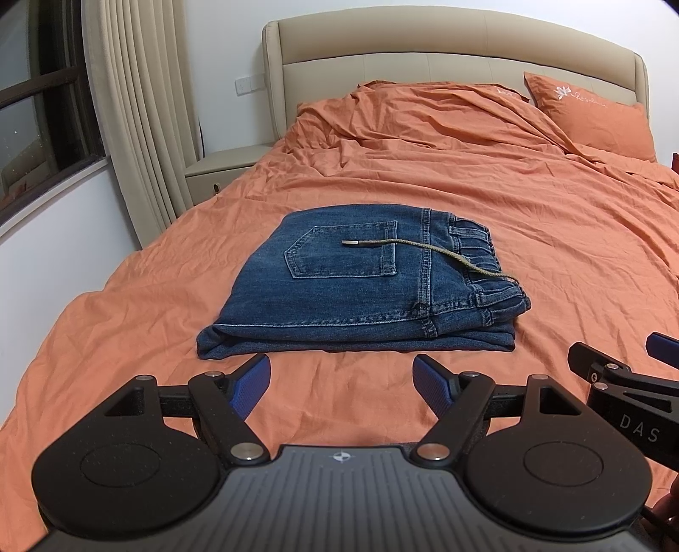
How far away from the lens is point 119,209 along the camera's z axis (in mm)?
1063

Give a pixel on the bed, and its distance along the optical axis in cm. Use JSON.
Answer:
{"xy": [531, 238], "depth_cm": 43.4}

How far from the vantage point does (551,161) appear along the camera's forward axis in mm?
660

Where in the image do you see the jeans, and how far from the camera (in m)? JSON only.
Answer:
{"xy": [361, 288], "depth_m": 0.315}

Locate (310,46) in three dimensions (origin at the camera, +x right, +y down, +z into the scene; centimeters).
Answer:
(-12.3, -104.4, 109.7)

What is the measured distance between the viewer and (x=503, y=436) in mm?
60

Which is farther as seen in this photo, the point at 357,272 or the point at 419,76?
the point at 419,76

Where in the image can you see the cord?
(453, 254)

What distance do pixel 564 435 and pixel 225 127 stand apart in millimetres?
1783

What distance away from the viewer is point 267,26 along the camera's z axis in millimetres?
1041

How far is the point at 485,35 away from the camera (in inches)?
36.11

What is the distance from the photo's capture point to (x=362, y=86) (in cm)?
103.9

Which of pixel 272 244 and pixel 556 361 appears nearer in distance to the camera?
pixel 556 361

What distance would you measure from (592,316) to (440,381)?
321 millimetres

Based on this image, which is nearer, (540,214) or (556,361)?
(556,361)

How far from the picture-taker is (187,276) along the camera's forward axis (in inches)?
15.80

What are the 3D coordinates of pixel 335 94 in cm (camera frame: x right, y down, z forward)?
(-1.3, -79.7, 116.1)

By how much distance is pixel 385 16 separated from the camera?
96.6cm

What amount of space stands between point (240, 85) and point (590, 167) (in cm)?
156.5

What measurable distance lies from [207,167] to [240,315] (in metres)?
1.238
